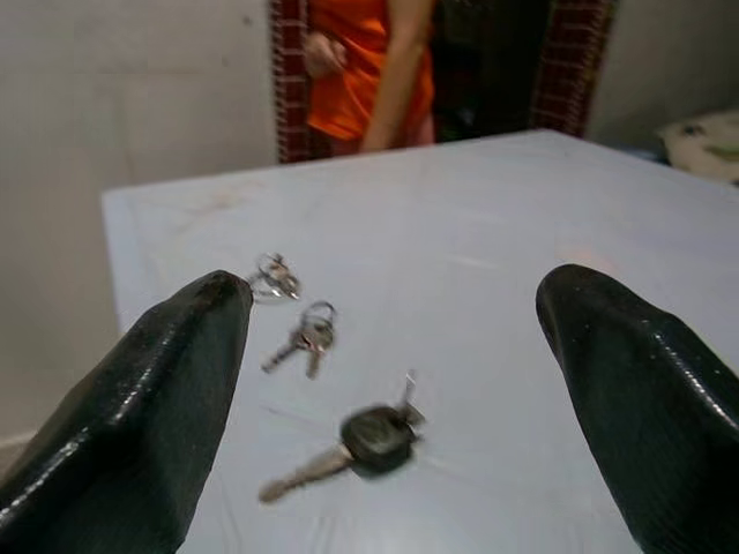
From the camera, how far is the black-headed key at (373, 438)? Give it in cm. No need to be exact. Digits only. 24
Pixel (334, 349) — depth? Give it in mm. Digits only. 312
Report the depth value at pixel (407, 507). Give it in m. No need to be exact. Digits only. 0.22
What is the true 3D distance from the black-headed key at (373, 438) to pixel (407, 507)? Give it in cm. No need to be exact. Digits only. 4
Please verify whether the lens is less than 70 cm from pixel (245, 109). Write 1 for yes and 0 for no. 0
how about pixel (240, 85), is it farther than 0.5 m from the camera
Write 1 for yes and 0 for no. 1
